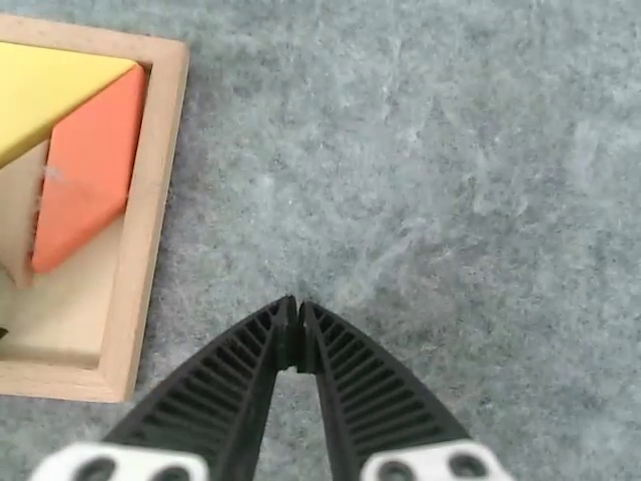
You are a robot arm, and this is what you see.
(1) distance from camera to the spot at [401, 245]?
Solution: It's roughly 16.8 cm from the lens.
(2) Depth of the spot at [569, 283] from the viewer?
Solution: 17.2 cm from the camera.
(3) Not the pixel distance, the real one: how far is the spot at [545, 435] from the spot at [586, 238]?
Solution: 7.4 cm
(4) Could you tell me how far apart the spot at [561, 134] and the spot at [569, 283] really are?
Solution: Somewhere around 5.8 cm.
